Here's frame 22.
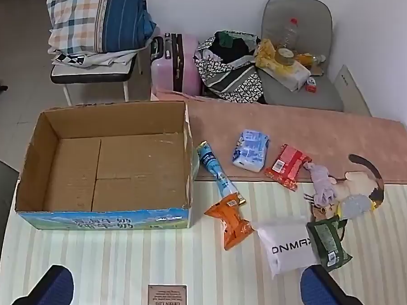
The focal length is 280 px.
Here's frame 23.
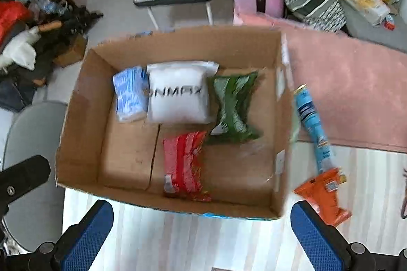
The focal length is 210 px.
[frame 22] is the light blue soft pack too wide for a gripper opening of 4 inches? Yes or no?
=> No
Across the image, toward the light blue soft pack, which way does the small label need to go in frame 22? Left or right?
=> right
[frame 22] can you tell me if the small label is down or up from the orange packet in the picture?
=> down
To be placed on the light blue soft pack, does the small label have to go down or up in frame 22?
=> up
